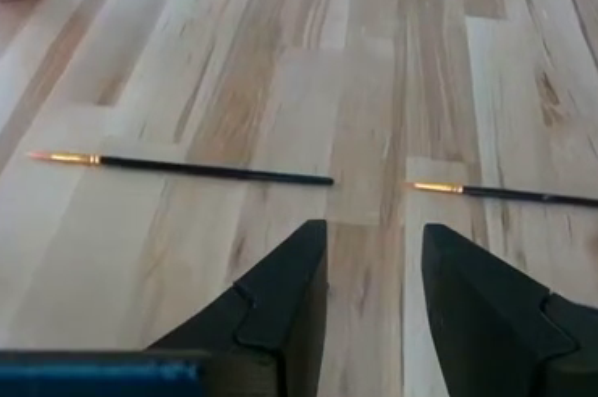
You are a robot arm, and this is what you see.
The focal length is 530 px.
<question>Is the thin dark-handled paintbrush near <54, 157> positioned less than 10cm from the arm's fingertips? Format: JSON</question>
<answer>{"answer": false}</answer>
